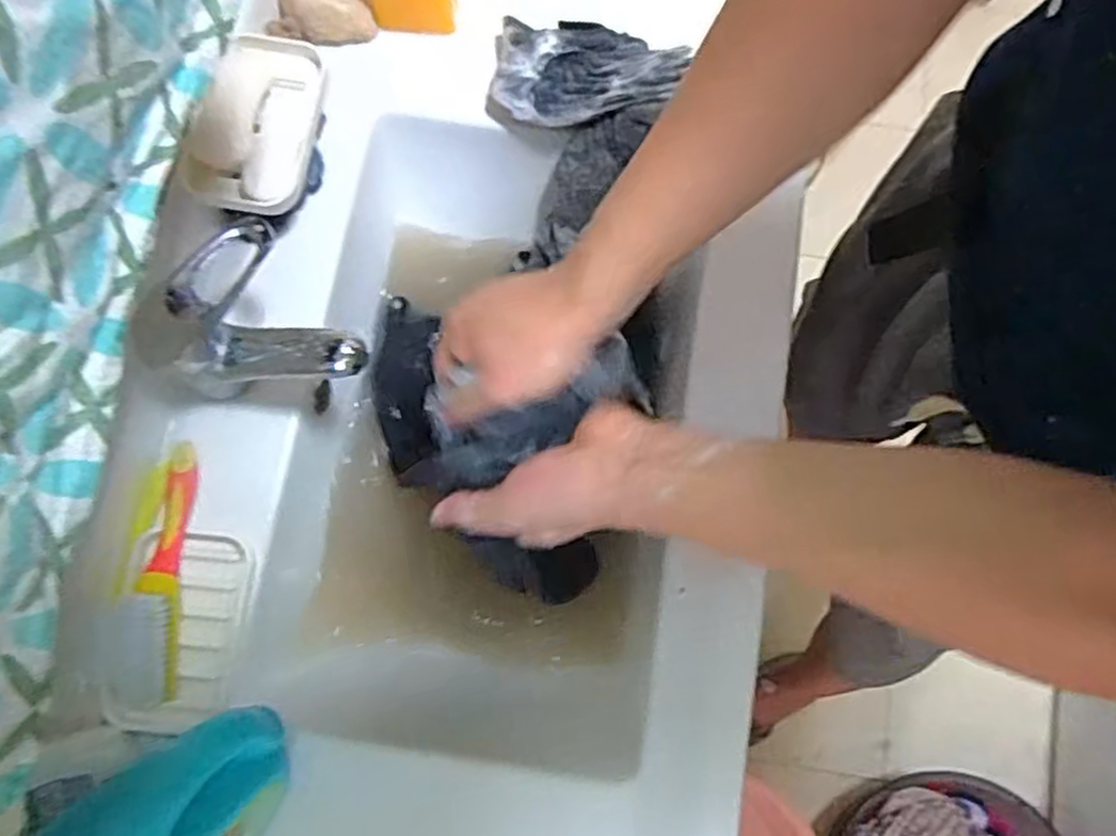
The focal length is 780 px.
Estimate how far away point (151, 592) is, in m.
0.51
